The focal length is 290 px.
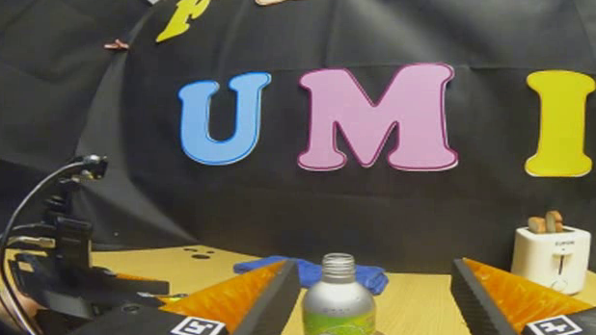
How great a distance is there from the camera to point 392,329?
37.4 centimetres

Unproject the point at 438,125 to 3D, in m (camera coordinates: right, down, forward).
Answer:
(0.297, -0.105, 0.571)

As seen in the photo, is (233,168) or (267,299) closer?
(267,299)

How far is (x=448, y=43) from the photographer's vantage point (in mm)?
553

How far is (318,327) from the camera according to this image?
9.67 inches

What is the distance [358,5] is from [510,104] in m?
0.480

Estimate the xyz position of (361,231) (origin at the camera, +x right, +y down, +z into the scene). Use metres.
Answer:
(0.142, 0.169, 0.653)

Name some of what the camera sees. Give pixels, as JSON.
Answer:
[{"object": "water bottle", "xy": [339, 321]}]

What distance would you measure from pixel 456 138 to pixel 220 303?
1.973 feet

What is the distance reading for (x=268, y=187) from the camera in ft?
2.434

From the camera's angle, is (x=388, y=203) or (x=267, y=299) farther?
(x=388, y=203)

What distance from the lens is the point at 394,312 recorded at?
1.439ft

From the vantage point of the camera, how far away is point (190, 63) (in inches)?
32.36

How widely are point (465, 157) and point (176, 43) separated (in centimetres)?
91.7

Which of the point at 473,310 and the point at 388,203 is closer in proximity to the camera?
the point at 473,310

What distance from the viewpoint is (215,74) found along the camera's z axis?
2.674ft

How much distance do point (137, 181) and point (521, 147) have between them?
107.4 cm

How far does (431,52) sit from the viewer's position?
1.874 feet
